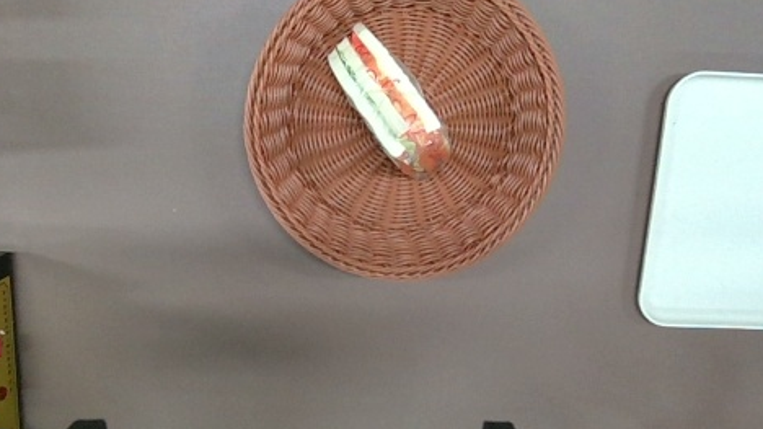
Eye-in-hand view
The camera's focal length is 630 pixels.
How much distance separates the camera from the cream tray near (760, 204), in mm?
About 652 millimetres

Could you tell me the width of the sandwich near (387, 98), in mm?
About 52 millimetres

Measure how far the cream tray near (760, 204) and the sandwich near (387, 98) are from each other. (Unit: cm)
About 42.3 centimetres

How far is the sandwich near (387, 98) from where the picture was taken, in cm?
About 52.9 centimetres

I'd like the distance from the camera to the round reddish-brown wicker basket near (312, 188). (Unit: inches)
About 24.8 inches

